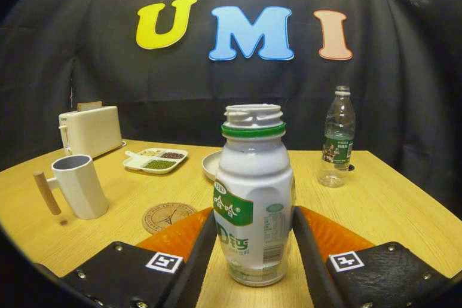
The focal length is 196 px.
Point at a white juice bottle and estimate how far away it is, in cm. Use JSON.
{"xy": [254, 197], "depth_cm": 10.2}
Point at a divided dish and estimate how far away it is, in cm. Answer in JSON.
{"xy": [156, 160], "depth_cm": 45.4}
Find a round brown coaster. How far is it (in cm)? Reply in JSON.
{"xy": [168, 216], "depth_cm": 23.9}
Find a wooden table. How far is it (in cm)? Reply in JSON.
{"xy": [397, 209], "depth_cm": 25.3}
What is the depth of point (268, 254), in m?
0.111
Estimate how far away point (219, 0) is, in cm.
67.7
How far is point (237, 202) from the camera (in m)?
0.103
